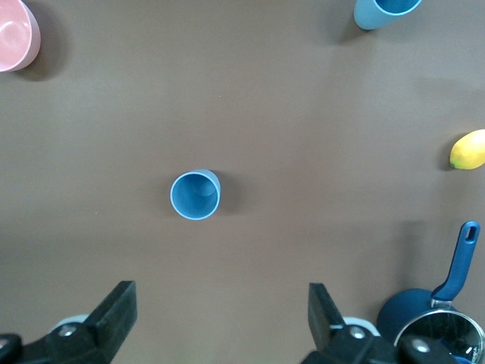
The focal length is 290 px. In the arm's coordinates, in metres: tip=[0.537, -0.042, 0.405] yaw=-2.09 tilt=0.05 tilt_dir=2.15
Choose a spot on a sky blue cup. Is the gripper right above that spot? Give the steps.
Sky blue cup: at (195, 189)
Where the gripper would land: (241, 180)
Offset right in the picture ≈ -0.088 m
Offset up in the picture ≈ -0.017 m
Picture right, in the arm's axes = (cos(yaw), sin(yaw)) = (cos(-2.09), sin(-2.09)) = (-0.496, -0.868)
Picture up, in the arm's axes = (-sin(yaw), cos(yaw)) = (0.868, -0.496)
Move = offset right * picture right + offset up * picture up = -0.088 * (-0.496, -0.868) + (-0.017) * (0.868, -0.496) = (0.029, 0.085) m
Goal = tip + move = (0.537, -0.042) + (0.029, 0.085) = (0.566, 0.043) m
Length of the move = sqrt(0.029^2 + 0.085^2) = 0.090 m
Lined up (within 0.02 m)? 0.090 >= 0.02, so no
